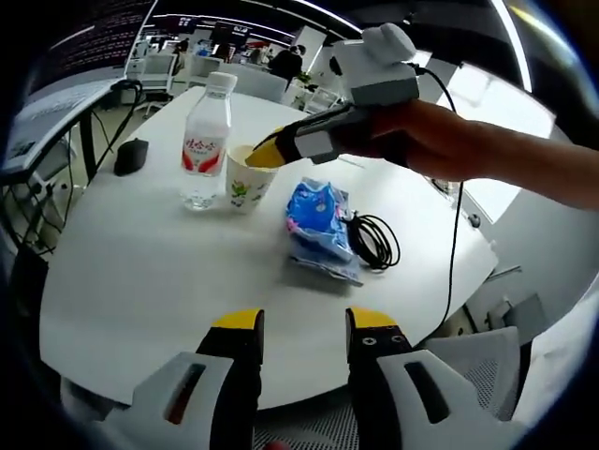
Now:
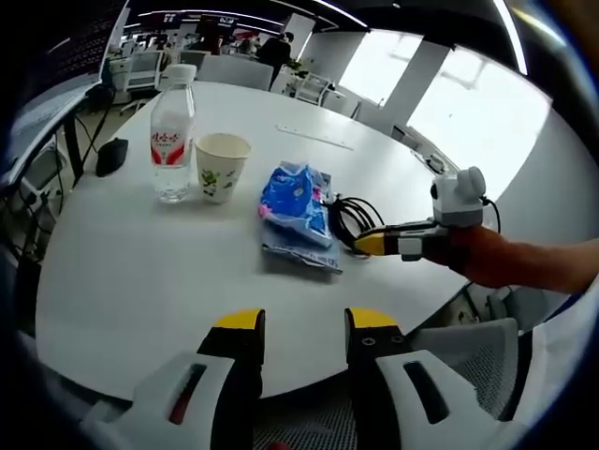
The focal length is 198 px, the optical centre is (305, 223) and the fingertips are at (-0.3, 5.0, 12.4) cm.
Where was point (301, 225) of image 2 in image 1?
[327, 240]
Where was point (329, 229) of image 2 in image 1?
[349, 244]
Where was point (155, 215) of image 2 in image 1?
[178, 220]
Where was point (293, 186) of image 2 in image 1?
[315, 201]
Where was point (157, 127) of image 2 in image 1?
[193, 133]
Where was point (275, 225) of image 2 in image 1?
[302, 239]
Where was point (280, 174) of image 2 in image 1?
[303, 190]
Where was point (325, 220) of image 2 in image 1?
[345, 236]
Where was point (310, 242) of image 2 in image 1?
[333, 256]
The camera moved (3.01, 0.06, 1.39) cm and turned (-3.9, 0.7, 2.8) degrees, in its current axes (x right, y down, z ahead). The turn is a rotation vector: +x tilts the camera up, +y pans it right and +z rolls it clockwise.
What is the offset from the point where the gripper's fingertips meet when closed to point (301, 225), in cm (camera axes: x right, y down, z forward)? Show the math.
Match in image 1: (327, 240)
Lens distortion: small
With the camera's turn undone = (327, 240) rotated by (3.9, -0.7, -2.8) degrees = (325, 225)
Disparity in x = 325 − 301 = 24 px
Pixels from centre = 325 − 305 = 20 px
Depth = (focal length × move right − pixels from centre × move ahead) / disparity = (198 × 3.01 − 20 × 1.39) / 24 = (595.98 − 27.8) / 24 = 568.18 / 24 = 23.7 cm
Right of the camera = (x − centre x) × depth / focal length = (301 − 305) × 23.7 / 198 = -0.5 cm
Down from the camera = (y − centre y) × depth / focal length = (225 − 223) × 23.7 / 198 = 0.2 cm
From the fingertips = (right, down, depth) − fingertips = (-0.5, 0.2, 23.7) − (-0.3, 5.0, 12.4) = (-0.2, -4.8, 11.3) cm
Between the fingers? no
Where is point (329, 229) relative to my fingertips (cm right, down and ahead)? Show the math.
Match in image 1: (349, 244)
Lens distortion: small
With the camera's turn undone = (349, 244) rotated by (3.9, -0.7, -2.8) degrees = (347, 228)
Disparity in x = 347 − 329 = 18 px
Pixels from centre = 347 − 305 = 42 px
Depth = (focal length × move right − pixels from centre × move ahead) / disparity = (198 × 3.01 − 42 × 1.39) / 18 = (595.98 − 58.38) / 18 = 537.6 / 18 = 29.9 cm
Right of the camera = (x − centre x) × depth / focal length = (329 − 305) × 29.9 / 198 = 3.6 cm
Down from the camera = (y − centre y) × depth / focal length = (229 − 223) × 29.9 / 198 = 0.9 cm
From the fingertips = (right, down, depth) − fingertips = (3.6, 0.9, 29.9) − (-0.3, 5.0, 12.4) = (3.9, -4.1, 17.5) cm
Between the fingers? no
